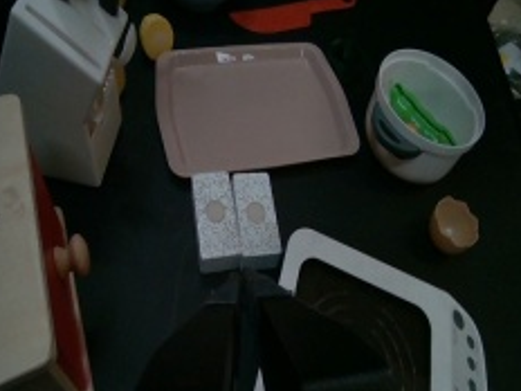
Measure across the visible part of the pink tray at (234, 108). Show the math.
Real span ≈ 25.0 cm
Edges: (157, 116), (345, 96)
Apparent span = sqrt((345 - 157)^2 + (116 - 96)^2) = 189 px
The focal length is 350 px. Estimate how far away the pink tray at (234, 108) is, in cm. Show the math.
Distance = focal length * real span / apparent span = 350 * 25.0 / 189 = 46.3 cm
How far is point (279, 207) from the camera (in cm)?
39.5
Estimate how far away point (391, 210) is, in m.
0.409
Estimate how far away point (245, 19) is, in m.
0.555
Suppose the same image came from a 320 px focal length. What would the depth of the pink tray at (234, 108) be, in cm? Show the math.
Distance = focal length * real span / apparent span = 320 * 25.0 / 189 = 42.3 cm
